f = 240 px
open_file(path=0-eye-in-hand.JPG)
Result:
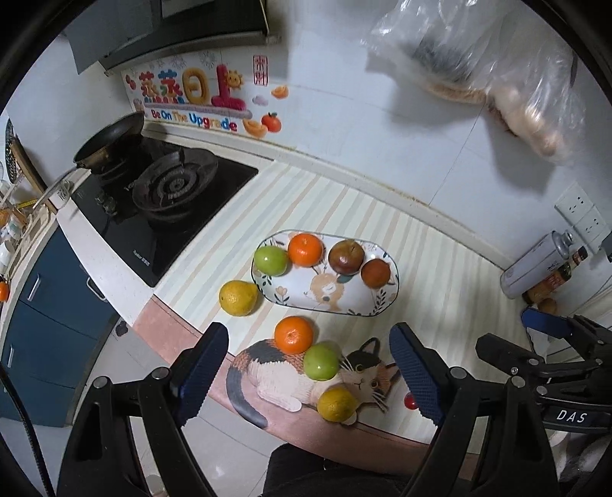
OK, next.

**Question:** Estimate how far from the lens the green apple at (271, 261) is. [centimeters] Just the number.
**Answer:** 39.8

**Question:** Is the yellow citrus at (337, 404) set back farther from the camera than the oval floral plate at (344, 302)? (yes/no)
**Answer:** No

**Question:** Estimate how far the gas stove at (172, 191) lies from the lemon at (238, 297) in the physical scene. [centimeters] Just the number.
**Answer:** 37.3

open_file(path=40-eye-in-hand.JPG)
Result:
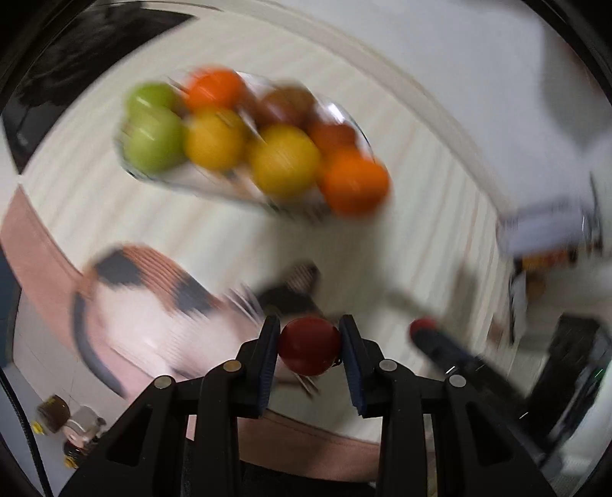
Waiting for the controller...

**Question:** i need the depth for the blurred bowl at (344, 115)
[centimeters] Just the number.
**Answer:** 27.6

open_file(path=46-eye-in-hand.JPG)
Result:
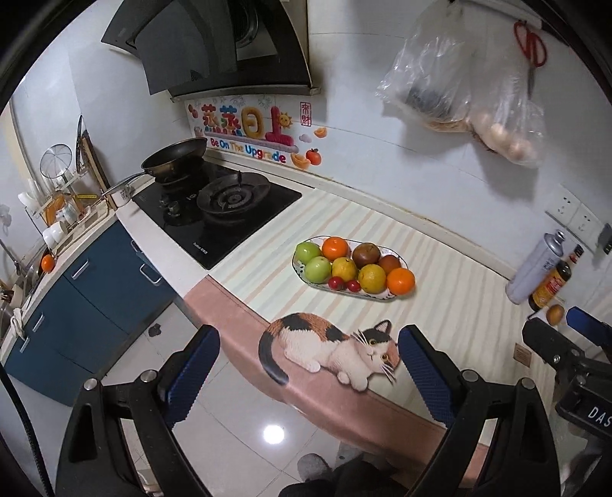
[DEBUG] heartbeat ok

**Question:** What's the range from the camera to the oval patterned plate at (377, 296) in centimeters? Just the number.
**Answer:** 49.5

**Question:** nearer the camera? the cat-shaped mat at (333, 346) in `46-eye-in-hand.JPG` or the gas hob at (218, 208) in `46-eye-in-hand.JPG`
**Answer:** cat-shaped mat

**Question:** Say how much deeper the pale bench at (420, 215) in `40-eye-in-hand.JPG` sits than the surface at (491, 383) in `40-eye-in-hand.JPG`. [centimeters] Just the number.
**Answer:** 17.0

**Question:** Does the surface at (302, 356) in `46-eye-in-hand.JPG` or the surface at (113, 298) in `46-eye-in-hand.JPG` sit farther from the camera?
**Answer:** surface at (113, 298) in `46-eye-in-hand.JPG`

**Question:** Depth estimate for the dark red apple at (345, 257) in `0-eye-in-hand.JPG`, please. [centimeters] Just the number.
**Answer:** 40.4

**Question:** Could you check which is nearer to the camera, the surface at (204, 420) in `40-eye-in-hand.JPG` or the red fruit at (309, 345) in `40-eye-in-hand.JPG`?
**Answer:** surface at (204, 420) in `40-eye-in-hand.JPG`

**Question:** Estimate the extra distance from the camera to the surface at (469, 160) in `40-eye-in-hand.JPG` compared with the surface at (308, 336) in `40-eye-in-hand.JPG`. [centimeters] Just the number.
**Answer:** 22.3

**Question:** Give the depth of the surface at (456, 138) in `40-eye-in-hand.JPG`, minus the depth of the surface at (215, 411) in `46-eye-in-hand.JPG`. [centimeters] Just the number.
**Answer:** -64.9

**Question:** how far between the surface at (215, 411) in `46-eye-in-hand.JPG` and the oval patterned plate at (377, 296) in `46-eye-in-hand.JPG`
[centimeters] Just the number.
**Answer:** 105.1

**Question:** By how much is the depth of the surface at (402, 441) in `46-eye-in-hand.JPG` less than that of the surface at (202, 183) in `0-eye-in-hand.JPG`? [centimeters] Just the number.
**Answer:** 21.3

